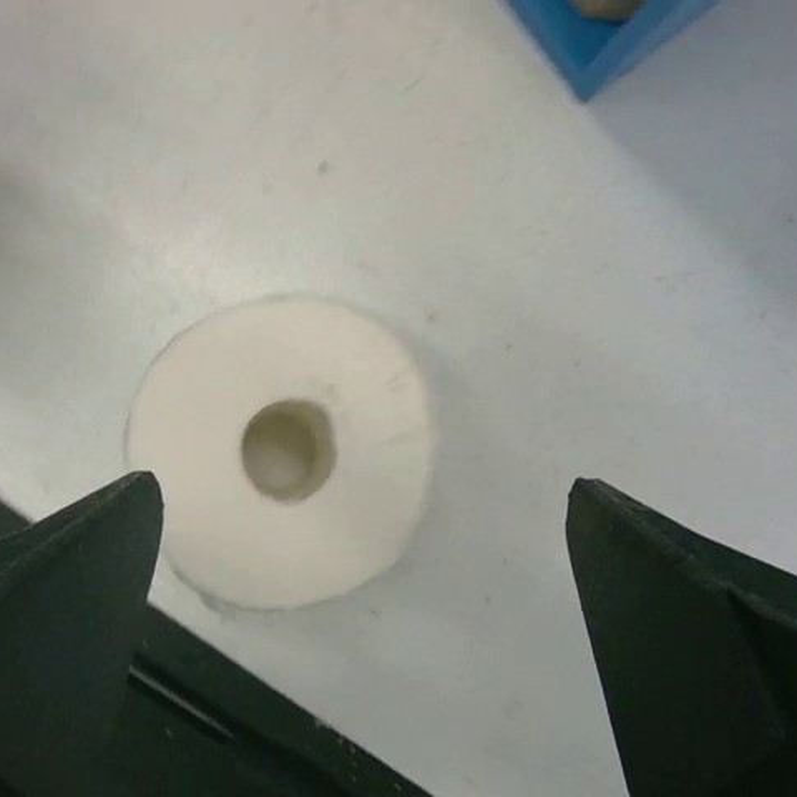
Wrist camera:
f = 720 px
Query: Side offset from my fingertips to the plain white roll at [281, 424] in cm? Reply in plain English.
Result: Roughly 3.2 cm left.
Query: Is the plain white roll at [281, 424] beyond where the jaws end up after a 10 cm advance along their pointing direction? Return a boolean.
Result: False
